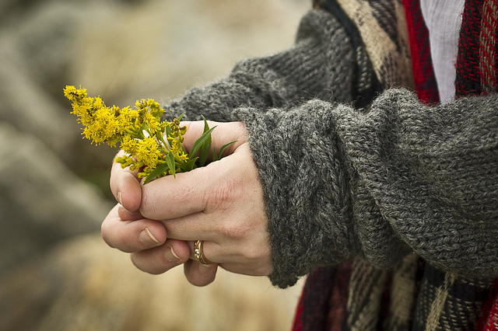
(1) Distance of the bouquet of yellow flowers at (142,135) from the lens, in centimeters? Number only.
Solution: 38.8
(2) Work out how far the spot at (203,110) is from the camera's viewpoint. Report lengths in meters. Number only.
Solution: 0.453
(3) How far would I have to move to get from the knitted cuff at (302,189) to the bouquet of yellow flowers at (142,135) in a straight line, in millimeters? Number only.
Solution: 120
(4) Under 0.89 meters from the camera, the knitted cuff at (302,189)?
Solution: yep
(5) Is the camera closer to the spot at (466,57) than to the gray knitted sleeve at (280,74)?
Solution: yep
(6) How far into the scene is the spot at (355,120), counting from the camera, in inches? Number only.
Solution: 14.6
